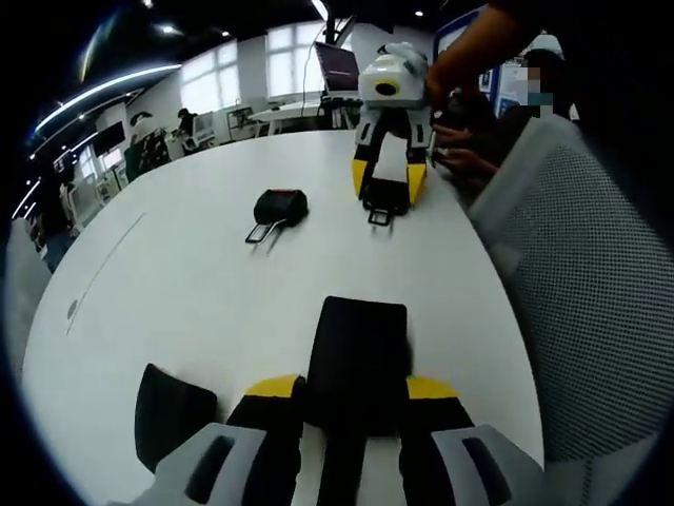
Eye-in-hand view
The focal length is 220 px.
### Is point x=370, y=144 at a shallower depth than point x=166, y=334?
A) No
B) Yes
A

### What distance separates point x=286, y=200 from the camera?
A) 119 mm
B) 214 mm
B

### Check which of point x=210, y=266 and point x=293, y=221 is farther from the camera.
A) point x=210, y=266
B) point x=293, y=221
B

